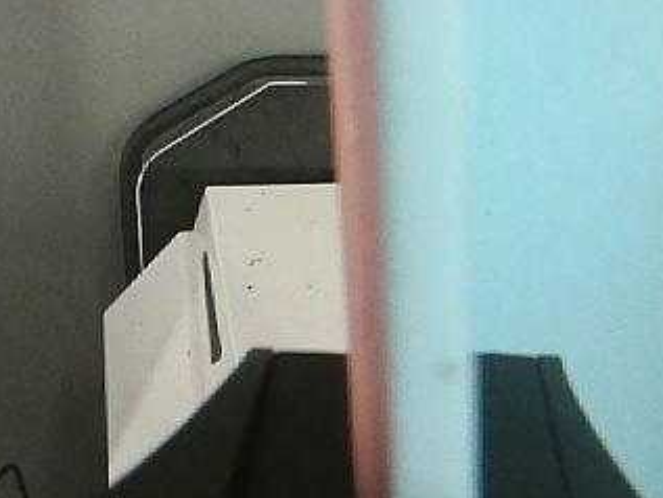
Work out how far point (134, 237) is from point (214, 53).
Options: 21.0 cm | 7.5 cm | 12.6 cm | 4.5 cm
21.0 cm
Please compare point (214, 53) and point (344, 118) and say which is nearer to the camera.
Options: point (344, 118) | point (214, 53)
point (344, 118)
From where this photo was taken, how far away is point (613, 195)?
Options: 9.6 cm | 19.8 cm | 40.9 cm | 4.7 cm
19.8 cm
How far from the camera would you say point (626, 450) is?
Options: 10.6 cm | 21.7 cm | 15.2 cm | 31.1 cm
21.7 cm
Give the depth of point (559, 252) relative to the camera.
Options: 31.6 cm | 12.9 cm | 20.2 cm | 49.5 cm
20.2 cm
